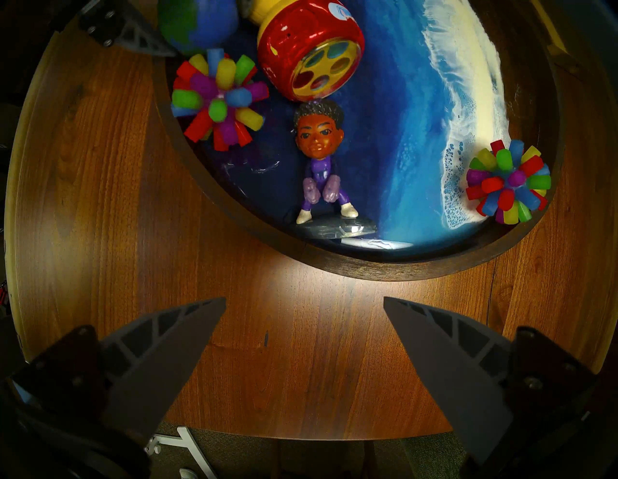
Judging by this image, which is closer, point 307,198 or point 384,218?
point 307,198

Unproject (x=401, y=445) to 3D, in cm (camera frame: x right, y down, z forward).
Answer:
(51.4, 111.2, 105.7)

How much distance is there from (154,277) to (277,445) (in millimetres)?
1273

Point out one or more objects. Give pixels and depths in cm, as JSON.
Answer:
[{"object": "purple doll", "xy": [319, 160], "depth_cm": 17.5}, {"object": "table", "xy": [302, 318], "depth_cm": 23.5}]

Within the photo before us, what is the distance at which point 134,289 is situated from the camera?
0.23m

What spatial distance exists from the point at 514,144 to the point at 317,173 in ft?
0.53

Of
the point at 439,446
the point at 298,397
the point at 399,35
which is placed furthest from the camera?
the point at 439,446

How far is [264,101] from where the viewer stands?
20.5 centimetres

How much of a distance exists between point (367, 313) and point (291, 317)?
0.08 m

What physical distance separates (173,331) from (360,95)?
0.755ft

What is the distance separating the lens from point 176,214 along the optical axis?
22.2 centimetres

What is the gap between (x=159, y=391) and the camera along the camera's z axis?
0.211ft

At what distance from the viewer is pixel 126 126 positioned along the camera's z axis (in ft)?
0.70

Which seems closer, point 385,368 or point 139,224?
point 139,224

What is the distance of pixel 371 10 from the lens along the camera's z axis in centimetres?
19.6

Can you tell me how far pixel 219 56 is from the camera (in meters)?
0.15

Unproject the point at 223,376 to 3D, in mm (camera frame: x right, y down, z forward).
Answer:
(-88, 151, 239)

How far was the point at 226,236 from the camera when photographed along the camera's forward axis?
0.740 ft
